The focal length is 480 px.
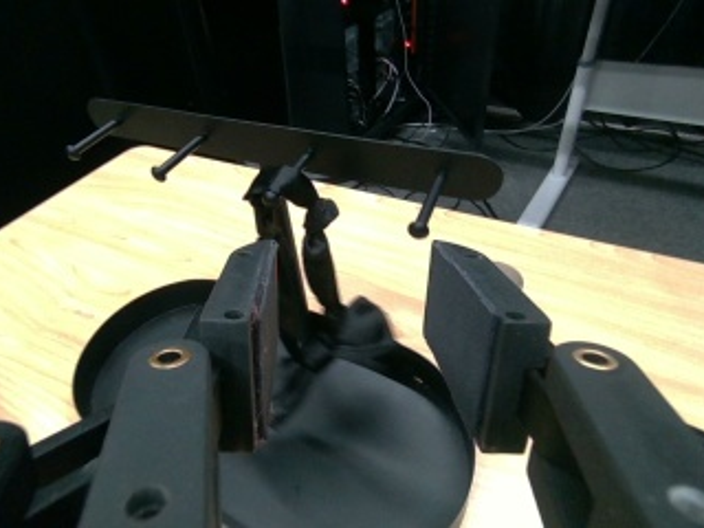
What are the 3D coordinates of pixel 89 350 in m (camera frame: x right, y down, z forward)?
(-0.205, 0.068, 0.356)

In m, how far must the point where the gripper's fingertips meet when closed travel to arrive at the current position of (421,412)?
0.237

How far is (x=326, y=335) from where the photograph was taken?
300mm

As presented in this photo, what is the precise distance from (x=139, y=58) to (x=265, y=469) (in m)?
1.343

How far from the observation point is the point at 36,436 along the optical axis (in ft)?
1.087

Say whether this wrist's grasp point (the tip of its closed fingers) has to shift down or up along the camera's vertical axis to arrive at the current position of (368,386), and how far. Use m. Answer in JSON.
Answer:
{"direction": "down", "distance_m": 0.081}

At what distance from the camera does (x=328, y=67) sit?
1.529 metres

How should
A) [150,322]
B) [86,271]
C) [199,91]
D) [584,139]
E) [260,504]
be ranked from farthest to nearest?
[584,139] > [199,91] > [86,271] > [150,322] > [260,504]

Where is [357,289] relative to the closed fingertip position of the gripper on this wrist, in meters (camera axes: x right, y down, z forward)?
(0.004, 0.016, 0.311)

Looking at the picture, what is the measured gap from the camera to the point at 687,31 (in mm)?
1537

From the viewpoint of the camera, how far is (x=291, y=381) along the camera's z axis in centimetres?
30.7

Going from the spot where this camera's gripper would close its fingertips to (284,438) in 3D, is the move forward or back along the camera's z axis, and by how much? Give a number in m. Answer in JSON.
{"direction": "forward", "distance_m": 0.204}

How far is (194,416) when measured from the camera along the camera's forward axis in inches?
2.22

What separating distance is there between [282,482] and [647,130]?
2002mm

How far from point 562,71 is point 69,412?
1.886m

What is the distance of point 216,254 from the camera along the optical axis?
477 millimetres

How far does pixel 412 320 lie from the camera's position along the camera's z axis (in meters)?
0.393

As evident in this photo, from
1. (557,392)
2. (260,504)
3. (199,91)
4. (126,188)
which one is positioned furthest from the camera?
(199,91)

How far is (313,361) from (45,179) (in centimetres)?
115.6

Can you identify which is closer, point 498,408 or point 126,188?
point 498,408

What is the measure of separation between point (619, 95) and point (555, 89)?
40.7 centimetres

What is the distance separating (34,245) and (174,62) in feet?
3.590

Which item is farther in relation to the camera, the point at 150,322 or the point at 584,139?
the point at 584,139

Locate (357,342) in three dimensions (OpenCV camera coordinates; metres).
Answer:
(0.003, 0.048, 0.296)

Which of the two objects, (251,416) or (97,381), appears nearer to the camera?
(251,416)

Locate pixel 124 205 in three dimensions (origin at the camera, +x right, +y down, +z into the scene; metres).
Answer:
(-0.278, -0.071, 0.563)

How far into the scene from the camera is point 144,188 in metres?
0.592
